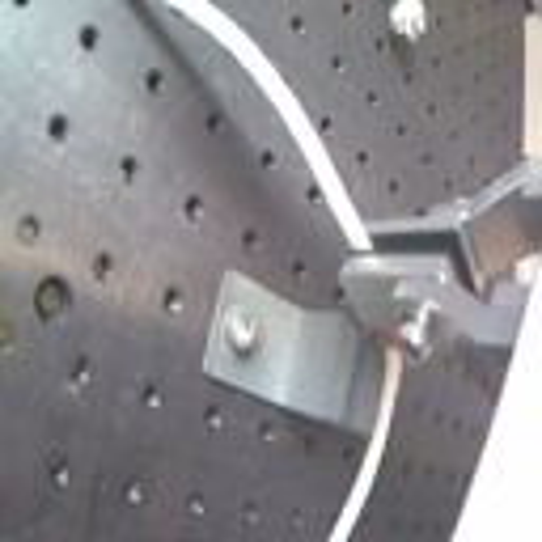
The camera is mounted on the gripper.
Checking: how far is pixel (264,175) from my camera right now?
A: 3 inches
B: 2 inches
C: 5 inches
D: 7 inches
D
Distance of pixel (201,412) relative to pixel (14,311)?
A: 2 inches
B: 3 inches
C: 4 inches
B
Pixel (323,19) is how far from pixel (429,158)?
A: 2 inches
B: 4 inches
B
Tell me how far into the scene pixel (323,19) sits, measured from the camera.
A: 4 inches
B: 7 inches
B
